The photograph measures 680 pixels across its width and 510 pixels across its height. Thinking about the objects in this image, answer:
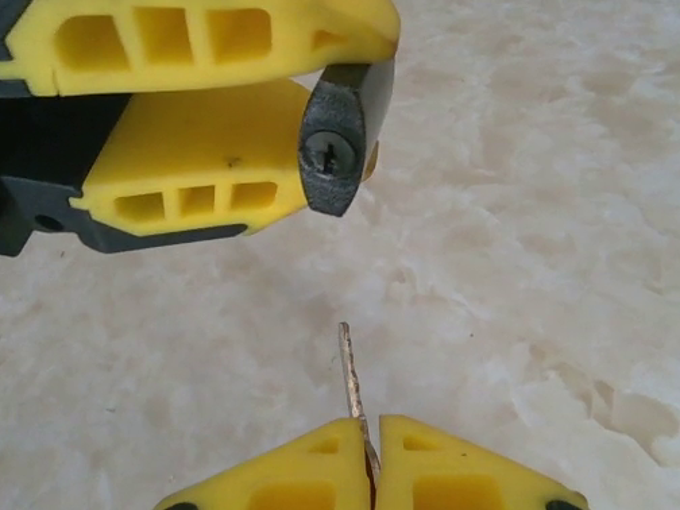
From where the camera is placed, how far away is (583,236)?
319mm

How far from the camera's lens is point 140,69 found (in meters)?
0.09

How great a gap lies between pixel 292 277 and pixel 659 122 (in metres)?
0.28

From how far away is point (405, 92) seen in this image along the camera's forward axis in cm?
46.9

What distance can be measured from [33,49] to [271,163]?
4.9 cm

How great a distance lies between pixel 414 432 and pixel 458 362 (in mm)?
212

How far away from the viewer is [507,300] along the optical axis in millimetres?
304

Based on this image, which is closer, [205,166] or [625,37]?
[205,166]

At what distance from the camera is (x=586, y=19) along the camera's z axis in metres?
0.47

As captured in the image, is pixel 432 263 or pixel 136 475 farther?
pixel 432 263

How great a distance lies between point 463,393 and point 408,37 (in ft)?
1.28

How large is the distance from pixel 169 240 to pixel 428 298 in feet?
0.70

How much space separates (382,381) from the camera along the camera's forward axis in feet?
0.96

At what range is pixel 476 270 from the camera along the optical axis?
324 mm

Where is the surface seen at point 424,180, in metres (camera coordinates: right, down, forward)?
(0.062, -0.055, 0.389)

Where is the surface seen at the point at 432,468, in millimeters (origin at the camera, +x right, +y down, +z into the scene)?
(13, 29, 72)

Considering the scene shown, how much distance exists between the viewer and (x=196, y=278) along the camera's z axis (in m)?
0.38

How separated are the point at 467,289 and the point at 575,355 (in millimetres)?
72

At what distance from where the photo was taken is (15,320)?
40.0 cm

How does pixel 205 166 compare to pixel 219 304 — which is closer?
pixel 205 166

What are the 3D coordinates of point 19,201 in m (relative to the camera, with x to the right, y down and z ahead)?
(-0.069, -0.011, 0.116)

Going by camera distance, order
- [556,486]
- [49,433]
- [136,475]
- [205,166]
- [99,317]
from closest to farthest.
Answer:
[556,486]
[205,166]
[136,475]
[49,433]
[99,317]

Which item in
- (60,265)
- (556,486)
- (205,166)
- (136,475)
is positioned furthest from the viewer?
(60,265)
